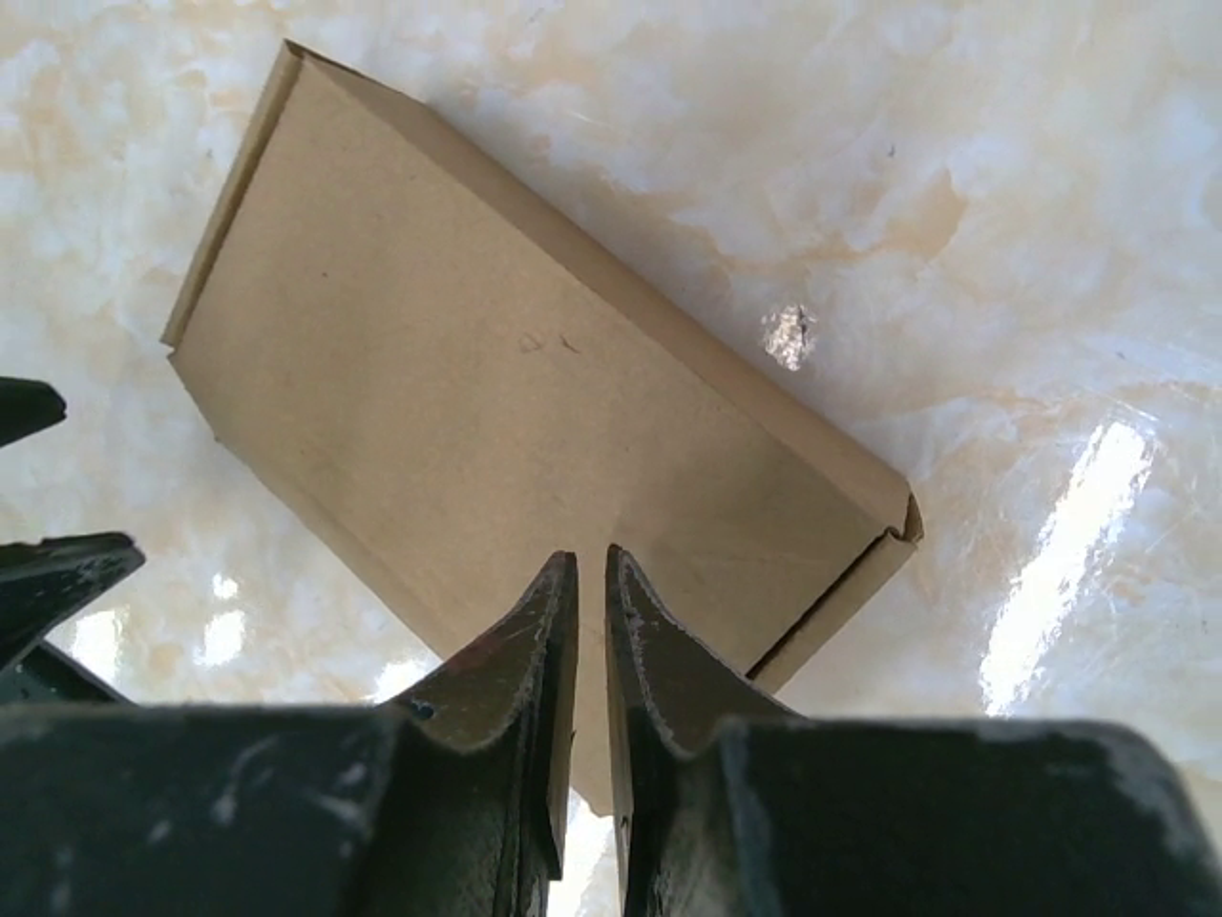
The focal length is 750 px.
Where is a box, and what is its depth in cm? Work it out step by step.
Pixel: (464, 392)
Endpoints: (243, 148), (785, 679)
Apparent span = √((785 − 243)² + (679 − 148)²) = 759 px
Physical span ≈ 18.2 cm
Distance = focal length × physical span / apparent span = 750 × 18.2 / 759 = 18.0 cm
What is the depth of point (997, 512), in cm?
18.4
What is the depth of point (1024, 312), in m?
0.176
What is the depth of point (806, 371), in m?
0.196
